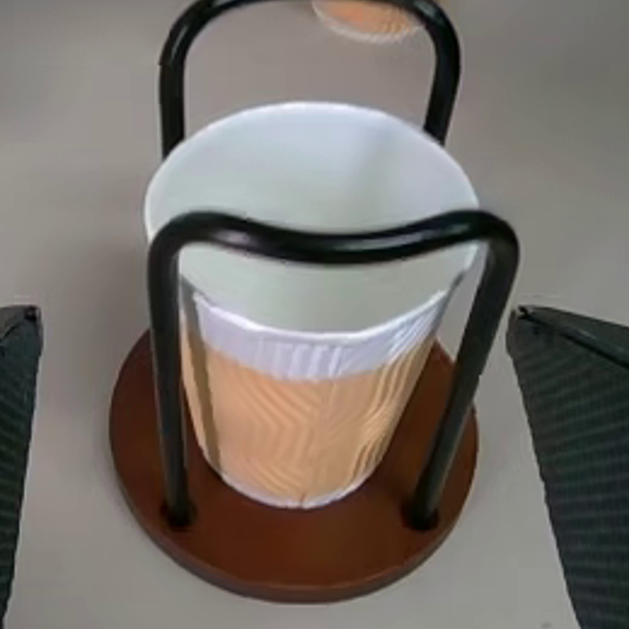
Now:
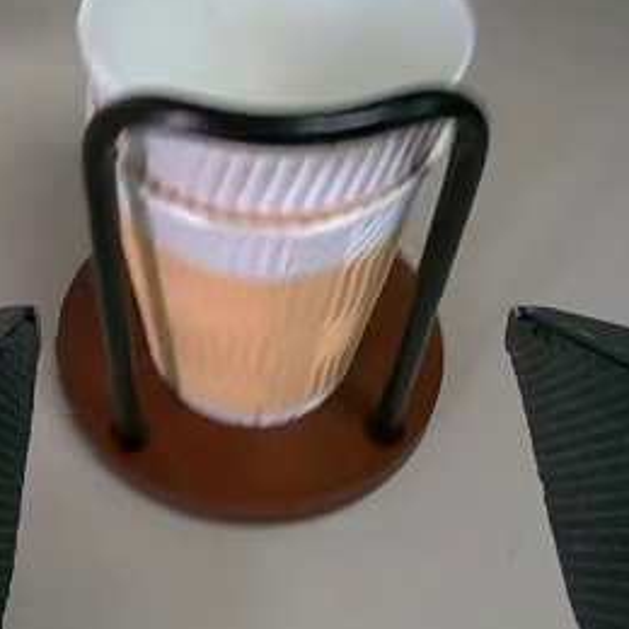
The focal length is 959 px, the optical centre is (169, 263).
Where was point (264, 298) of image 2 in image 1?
[309, 394]
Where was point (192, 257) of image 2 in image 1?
[244, 357]
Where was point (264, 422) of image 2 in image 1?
[306, 505]
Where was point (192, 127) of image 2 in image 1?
[246, 244]
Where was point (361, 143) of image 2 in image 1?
[399, 262]
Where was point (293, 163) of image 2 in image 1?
[337, 278]
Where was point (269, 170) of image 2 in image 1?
[316, 284]
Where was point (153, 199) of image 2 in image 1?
[209, 306]
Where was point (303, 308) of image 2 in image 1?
[344, 403]
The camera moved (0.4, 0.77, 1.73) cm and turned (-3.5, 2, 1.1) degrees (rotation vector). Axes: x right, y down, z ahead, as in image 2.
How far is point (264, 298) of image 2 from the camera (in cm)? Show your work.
In image 1: (309, 394)
Lens distortion: small
Without the rotation = (309, 394) rotated by (3.5, -2, -1.1) degrees = (276, 332)
Shift in y = 332 - 298 = 34 px
Pixels from centre = 332 - 263 = 69 px
Depth = (focal length × move down - pixels from centre × move ahead) / shift = (959 × 0.77 - 69 × 1.73) / 34 = (738.43 - 119.37) / 34 = 619.06 / 34 = 18.2 cm
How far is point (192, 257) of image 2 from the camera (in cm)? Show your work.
In image 1: (244, 357)
Lens distortion: small
Without the rotation = (244, 357) rotated by (3.5, -2, -1.1) degrees = (211, 297)
Shift in y = 297 - 257 = 40 px
Pixels from centre = 297 - 263 = 34 px
Depth = (focal length × move down - pixels from centre × move ahead) / shift = (959 × 0.77 - 34 × 1.73) / 40 = (738.43 - 58.82) / 40 = 679.61 / 40 = 17.0 cm
